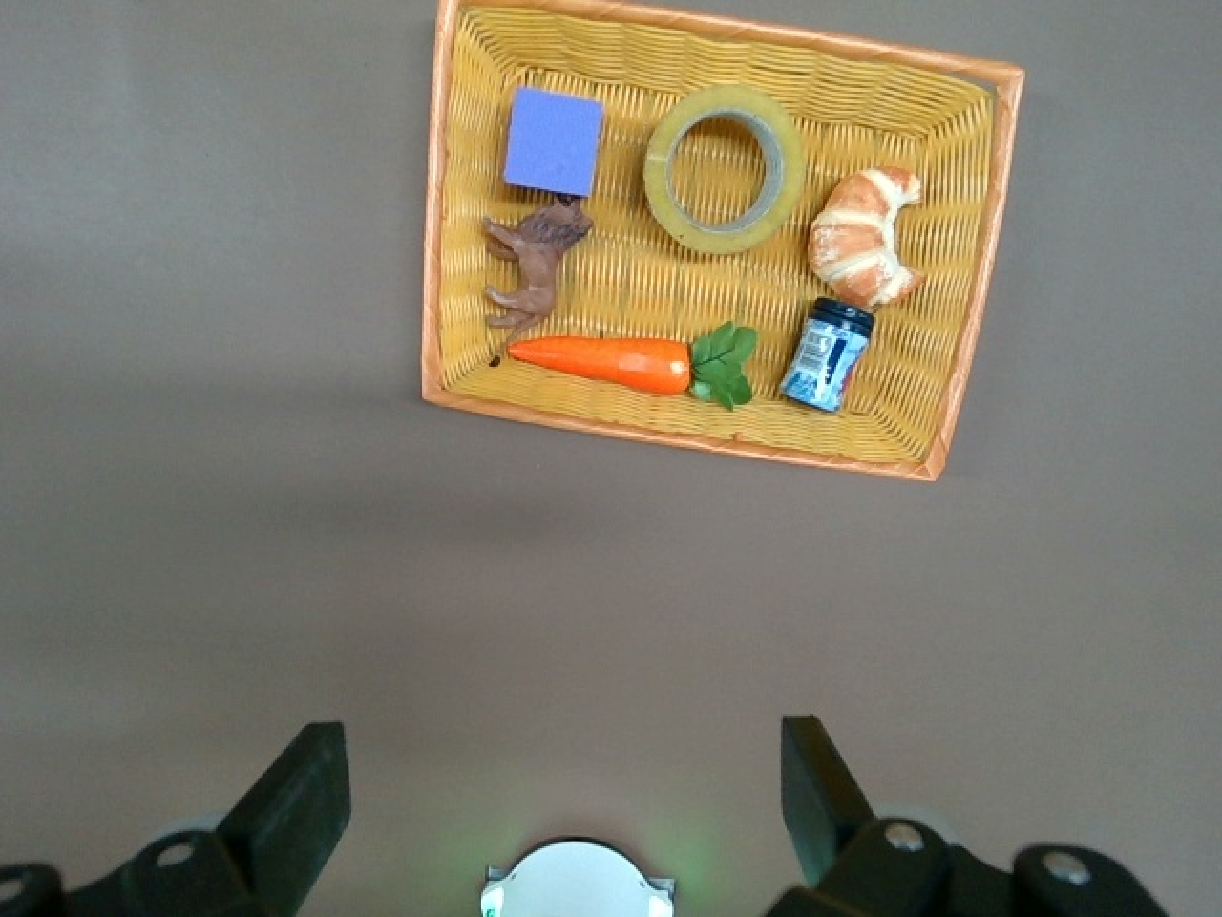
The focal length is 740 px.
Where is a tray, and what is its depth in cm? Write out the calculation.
Pixel: (871, 104)
Edges: (428, 191), (989, 274)
Size in pixels = sqrt((989 - 428)^2 + (274 - 191)^2) = 567 px
Physical size ≈ 39.3 cm
Distance = focal length * physical size / size in pixels = 740 * 39.3 / 567 = 51.3 cm
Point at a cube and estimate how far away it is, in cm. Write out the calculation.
Pixel: (554, 128)
Edges: (546, 190), (560, 93)
Size in pixels = sqrt((560 - 546)^2 + (190 - 93)^2) = 98 px
Physical size ≈ 6.2 cm
Distance = focal length * physical size / size in pixels = 740 * 6.2 / 98 = 46.8 cm
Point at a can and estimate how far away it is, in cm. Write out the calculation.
Pixel: (837, 329)
Edges: (807, 404), (848, 304)
Size in pixels = sqrt((848 - 807)^2 + (404 - 304)^2) = 108 px
Physical size ≈ 7.9 cm
Distance = focal length * physical size / size in pixels = 740 * 7.9 / 108 = 54.1 cm
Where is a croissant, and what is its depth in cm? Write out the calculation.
Pixel: (850, 249)
Edges: (862, 171), (867, 308)
Size in pixels = sqrt((867 - 862)^2 + (308 - 171)^2) = 137 px
Physical size ≈ 9.7 cm
Distance = focal length * physical size / size in pixels = 740 * 9.7 / 137 = 52.4 cm
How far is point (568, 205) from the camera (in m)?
0.540
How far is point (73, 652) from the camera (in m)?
0.658
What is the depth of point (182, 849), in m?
0.104
